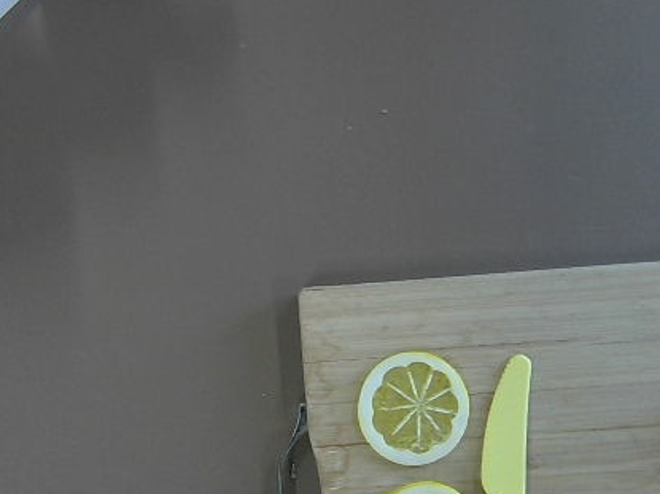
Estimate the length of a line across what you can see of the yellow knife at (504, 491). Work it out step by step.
Real size ~ 2.0 cm
Edges: (485, 491), (525, 491)
Size in the image = 525 - 485 = 40 px
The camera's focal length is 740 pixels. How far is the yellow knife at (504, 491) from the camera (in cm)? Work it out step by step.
Depth = focal length * real size / size in the image = 740 * 2.0 / 40 = 37.0 cm
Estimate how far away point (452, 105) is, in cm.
42.3
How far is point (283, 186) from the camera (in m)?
0.42
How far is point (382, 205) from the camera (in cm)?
41.8
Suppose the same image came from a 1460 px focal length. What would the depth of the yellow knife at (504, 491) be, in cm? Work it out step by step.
Depth = focal length * real size / size in the image = 1460 * 2.0 / 40 = 73.0 cm
